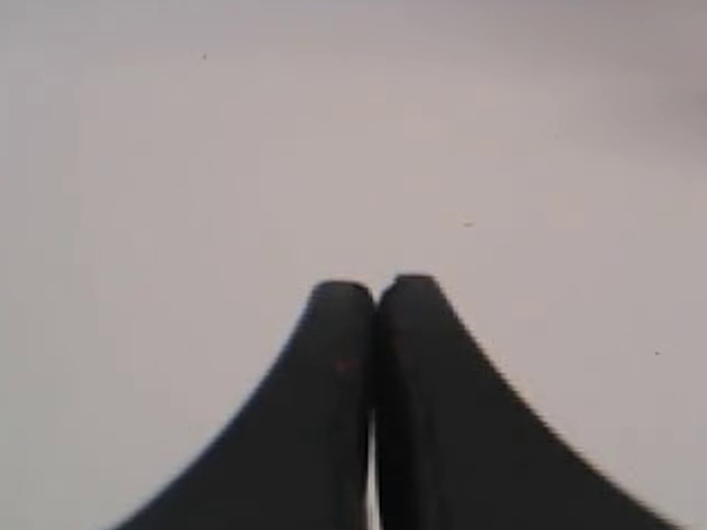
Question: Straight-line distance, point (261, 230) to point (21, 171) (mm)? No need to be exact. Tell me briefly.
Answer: approx 118 millimeters

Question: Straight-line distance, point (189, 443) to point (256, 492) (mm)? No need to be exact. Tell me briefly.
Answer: approx 293 millimeters

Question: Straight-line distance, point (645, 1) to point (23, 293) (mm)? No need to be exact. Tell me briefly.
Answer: approx 401 millimeters

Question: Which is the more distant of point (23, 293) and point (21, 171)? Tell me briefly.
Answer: Farther: point (21, 171)

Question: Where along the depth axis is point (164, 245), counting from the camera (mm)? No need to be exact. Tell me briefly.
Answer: 449 millimeters from the camera.

